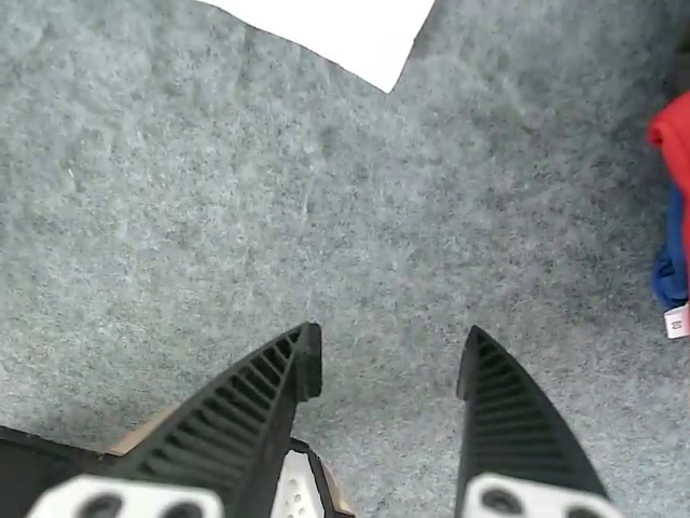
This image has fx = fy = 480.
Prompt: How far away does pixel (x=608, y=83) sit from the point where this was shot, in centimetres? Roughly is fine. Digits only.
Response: 18

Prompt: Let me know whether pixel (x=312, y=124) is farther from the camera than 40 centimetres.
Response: No

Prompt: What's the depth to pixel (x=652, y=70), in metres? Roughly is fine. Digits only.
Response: 0.17

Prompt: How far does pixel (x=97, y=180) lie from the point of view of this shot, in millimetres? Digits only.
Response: 198

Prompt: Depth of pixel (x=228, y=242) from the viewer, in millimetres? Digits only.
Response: 209

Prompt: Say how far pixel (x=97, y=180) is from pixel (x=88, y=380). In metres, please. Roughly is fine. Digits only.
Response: 0.11

